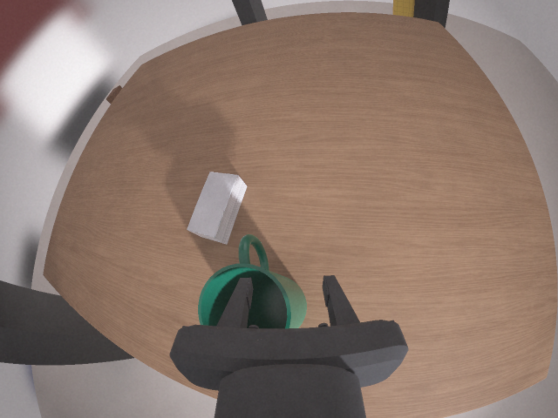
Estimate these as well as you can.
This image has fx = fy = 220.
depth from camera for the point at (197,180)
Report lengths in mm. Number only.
352

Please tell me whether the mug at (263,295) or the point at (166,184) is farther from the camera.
point at (166,184)

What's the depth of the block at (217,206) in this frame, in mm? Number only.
277

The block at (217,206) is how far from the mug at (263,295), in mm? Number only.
128

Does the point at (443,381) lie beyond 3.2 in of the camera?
Yes

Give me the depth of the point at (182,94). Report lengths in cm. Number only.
48.9

